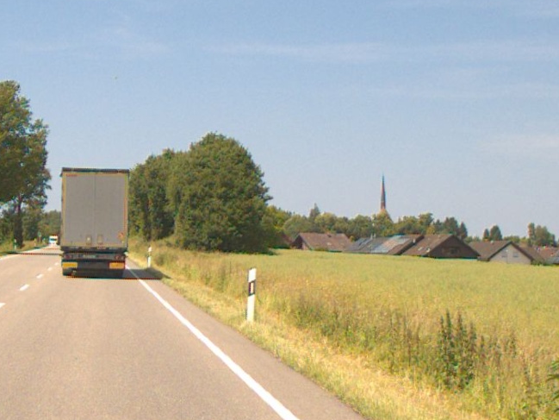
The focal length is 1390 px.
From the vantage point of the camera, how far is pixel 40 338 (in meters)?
20.8

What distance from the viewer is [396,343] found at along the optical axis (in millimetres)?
20905

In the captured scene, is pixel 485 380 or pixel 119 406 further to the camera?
pixel 485 380

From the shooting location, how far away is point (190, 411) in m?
12.5

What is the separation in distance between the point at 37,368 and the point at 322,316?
11.4 metres

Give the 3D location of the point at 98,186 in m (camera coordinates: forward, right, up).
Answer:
(51.48, -6.75, 0.81)

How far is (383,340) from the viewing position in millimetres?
22609

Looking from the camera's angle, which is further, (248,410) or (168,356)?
(168,356)

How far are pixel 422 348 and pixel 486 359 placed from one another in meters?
3.22

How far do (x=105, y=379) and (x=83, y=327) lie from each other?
8.82 metres

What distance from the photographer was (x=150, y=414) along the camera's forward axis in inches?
484

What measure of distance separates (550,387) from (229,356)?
5.34 m

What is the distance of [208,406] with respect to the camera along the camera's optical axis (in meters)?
12.8

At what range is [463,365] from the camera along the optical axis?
17.1m

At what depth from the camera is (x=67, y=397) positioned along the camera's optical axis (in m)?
13.3

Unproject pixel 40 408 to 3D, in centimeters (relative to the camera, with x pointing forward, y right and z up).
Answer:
(1243, -216, -171)

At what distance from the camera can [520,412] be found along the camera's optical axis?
46.9 feet

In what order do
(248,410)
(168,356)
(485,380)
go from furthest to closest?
(168,356) → (485,380) → (248,410)

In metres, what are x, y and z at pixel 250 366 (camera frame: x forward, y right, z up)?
(17.15, -0.37, -1.83)

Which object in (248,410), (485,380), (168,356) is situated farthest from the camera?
(168,356)

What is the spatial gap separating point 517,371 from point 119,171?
122 feet

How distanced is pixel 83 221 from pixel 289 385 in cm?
3737
